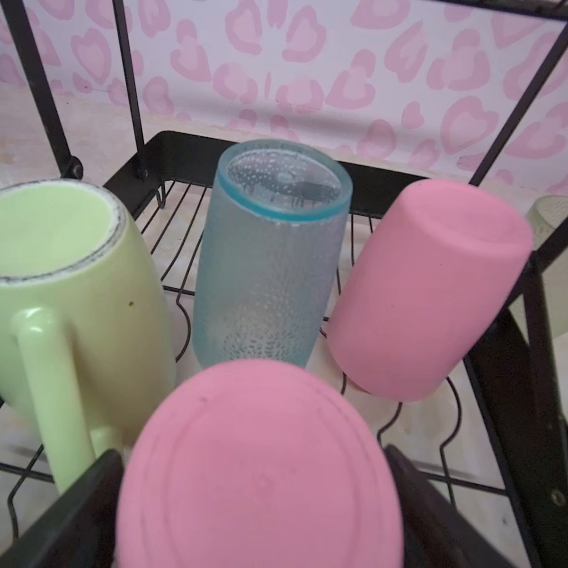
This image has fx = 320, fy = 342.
the mug near 51,275 left/right from fingers - 5.9cm left
fingertip plane to the mug near 51,275 - 2.8cm
the mug near 51,275 up/down from approach axis (gripper frame) - 4.6cm up
